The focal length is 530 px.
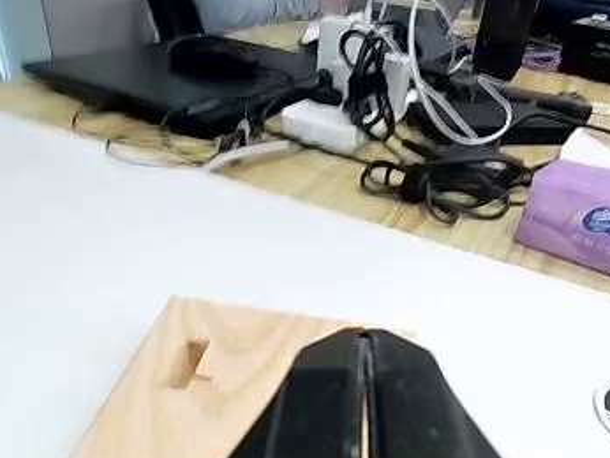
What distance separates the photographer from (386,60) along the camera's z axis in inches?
23.63

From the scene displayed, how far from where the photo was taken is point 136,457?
0.207 m

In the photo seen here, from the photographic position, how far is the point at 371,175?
1.750 feet

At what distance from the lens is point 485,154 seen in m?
0.540

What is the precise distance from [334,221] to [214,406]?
0.753 ft

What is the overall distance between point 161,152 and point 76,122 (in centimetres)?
11.4

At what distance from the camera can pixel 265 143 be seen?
56.4 cm

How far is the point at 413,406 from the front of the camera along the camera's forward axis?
72mm

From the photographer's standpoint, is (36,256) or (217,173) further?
(217,173)

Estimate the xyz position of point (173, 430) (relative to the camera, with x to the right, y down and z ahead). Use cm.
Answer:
(-5.4, 8.3, 21.8)

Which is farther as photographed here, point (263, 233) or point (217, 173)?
point (217, 173)

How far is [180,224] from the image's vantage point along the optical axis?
16.21 inches

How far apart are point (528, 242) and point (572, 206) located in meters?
0.046

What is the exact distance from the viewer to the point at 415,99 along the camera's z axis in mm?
640

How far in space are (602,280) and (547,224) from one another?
6.3 cm

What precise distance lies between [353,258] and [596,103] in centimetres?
71.1

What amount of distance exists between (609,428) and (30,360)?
305 millimetres

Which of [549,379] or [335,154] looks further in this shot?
[335,154]

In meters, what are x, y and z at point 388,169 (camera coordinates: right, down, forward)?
(0.083, -0.057, 0.531)

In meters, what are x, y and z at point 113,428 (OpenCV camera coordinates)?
(-0.078, 0.081, 0.217)

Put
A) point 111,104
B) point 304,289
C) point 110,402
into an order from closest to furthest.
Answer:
1. point 110,402
2. point 304,289
3. point 111,104

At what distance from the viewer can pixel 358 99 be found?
0.605m

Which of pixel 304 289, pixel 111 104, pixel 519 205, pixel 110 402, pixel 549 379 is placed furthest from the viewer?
pixel 111 104
